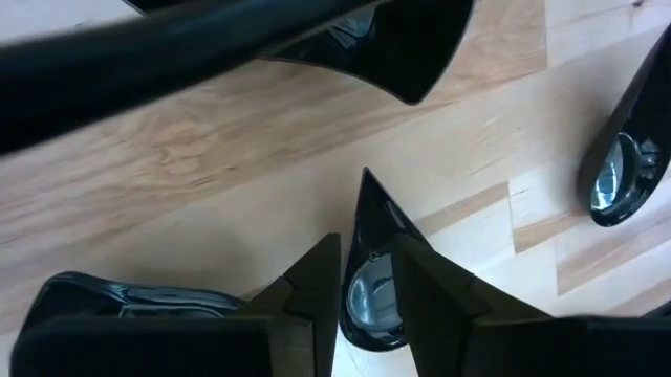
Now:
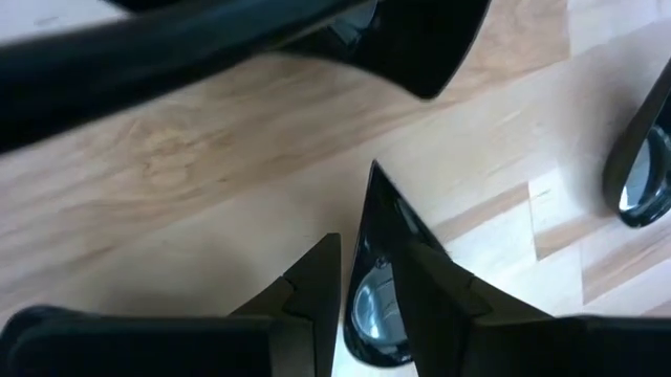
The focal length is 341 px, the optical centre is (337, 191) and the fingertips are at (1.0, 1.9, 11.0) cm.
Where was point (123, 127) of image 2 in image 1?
[143, 118]
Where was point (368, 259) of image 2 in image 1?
[362, 253]
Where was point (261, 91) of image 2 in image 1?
[267, 90]
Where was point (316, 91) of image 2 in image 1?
[316, 92]
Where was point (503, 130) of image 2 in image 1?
[486, 133]
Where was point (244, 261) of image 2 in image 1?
[249, 245]
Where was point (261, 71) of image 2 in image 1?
[266, 72]
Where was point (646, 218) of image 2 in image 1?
[615, 217]
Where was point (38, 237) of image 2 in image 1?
[64, 214]
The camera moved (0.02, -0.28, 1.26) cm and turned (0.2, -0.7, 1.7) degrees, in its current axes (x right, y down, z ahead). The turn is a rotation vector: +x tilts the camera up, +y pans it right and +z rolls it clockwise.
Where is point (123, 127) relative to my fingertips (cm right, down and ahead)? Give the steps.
Match in image 1: (143, 118)
Lens distortion: small
Without the rotation = (143, 118) rotated by (-0.2, 0.7, -1.7) degrees = (147, 125)
Shift in x = 147 − 123 = 24 px
Pixels from centre = 147 − 337 = -190 px
Depth = (focal length × move right − pixels from centre × move ahead) / shift = (341 × 0.02 − (-190) × 1.26) / 24 = (6.82 − (-239.4)) / 24 = 246.22 / 24 = 10.3 cm
Right of the camera = (x − centre x) × depth / focal length = (123 − 337) × 10.3 / 341 = -6.5 cm
Down from the camera = (y − centre y) × depth / focal length = (127 − 191) × 10.3 / 341 = -1.9 cm
From the fingertips = (right, down, depth) − fingertips = (-6.5, -1.9, 10.3) − (1.0, 1.9, 11.0) = (-7.5, -3.8, -0.7) cm
If I closed now, would that point be between the fingertips? no
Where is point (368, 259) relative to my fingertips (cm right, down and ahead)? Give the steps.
Match in image 1: (362, 253)
Lens distortion: small
Without the rotation = (362, 253) rotated by (-0.2, 0.7, -1.7) degrees = (368, 253)
Shift in y = 253 − 259 = -6 px, too small to triangulate
Estimated depth ≈ 13.4 cm
Right of the camera = (x − centre x) × depth / focal length = (368 − 337) × 13.4 / 341 = 1.2 cm
Down from the camera = (y − centre y) × depth / focal length = (259 − 191) × 13.4 / 341 = 2.7 cm
From the fingertips = (right, down, depth) − fingertips = (1.2, 2.7, 13.4) − (1.0, 1.9, 11.0) = (0.2, 0.8, 2.4) cm
If I closed now, would that point be between the fingertips? no
